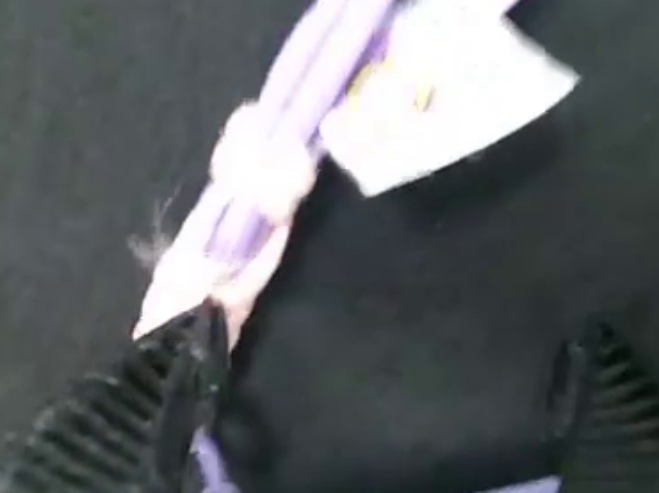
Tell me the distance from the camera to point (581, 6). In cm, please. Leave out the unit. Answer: 11.5
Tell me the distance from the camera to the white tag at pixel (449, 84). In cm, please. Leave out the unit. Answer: 11.4
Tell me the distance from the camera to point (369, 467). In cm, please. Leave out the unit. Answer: 14.3
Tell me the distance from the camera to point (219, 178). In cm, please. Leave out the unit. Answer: 12.2
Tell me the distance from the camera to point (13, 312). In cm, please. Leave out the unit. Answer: 13.1
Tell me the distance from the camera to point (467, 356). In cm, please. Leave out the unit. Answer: 13.5
